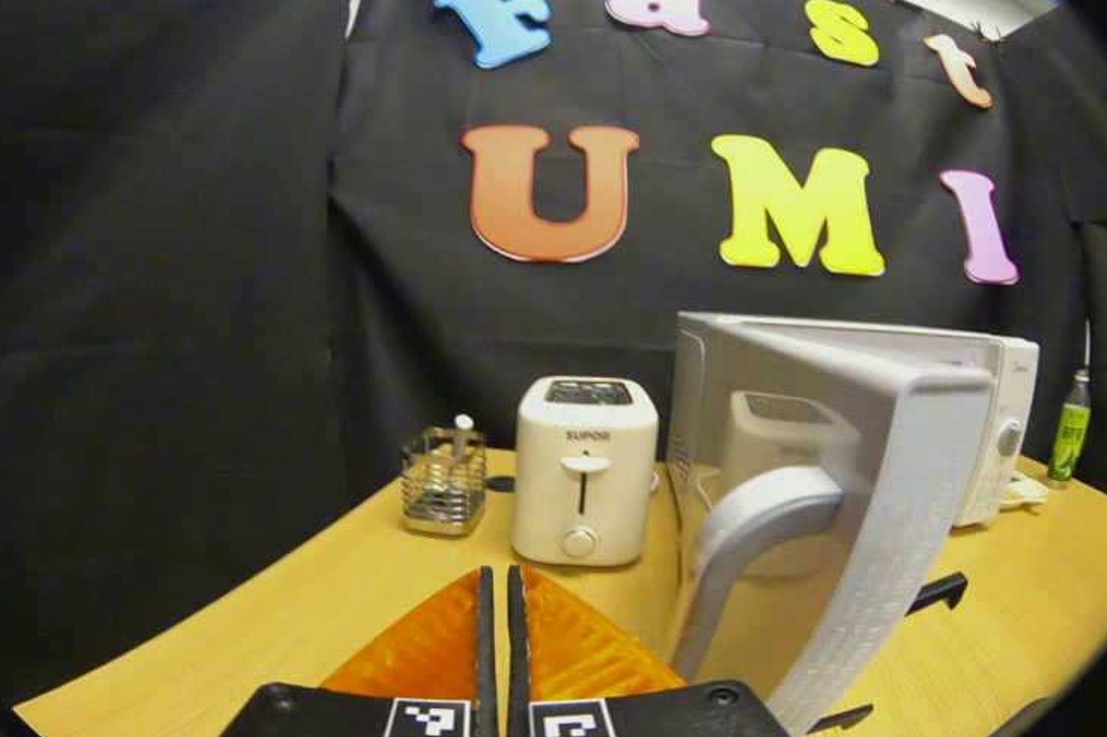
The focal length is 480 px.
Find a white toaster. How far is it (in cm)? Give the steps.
Position in the image: (588, 415)
Edge pixels: (517, 466), (654, 474)
Size in the image = √((654 − 517)² + (474 − 466)²) = 137 px
Actual size ≈ 11.4 cm
Distance from the camera = focal length × actual size / size in the image = 480 × 11.4 / 137 = 39.9 cm
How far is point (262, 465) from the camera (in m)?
0.688
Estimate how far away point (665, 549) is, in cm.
41.2
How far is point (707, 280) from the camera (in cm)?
75.9
